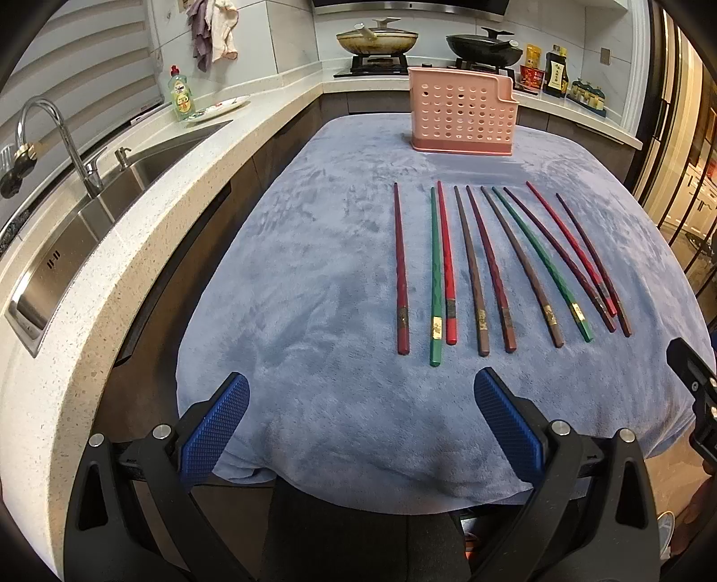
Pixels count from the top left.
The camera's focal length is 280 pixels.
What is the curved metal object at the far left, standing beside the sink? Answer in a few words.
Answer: A kitchen faucet.
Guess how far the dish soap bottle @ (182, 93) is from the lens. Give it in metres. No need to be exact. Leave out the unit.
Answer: 0.61
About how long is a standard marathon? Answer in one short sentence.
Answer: A standard marathon is about 42 kilometres long.
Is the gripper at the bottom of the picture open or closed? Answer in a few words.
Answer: It is open.
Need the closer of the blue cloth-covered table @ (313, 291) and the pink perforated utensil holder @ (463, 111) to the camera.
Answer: blue cloth-covered table
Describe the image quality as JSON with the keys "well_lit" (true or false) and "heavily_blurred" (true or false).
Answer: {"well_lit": true, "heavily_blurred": false}
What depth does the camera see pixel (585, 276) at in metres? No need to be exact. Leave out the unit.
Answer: 0.22
